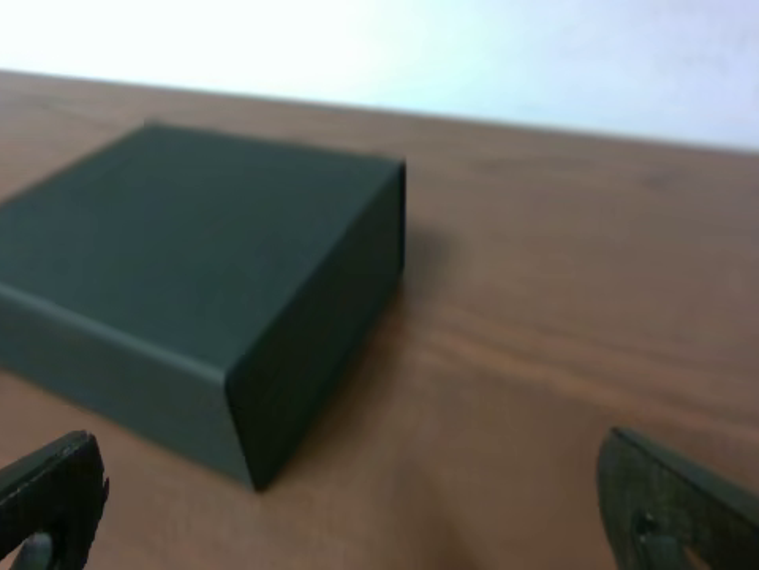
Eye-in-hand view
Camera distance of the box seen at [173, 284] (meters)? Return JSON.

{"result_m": 0.224}

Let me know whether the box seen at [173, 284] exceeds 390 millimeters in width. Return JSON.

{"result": false}

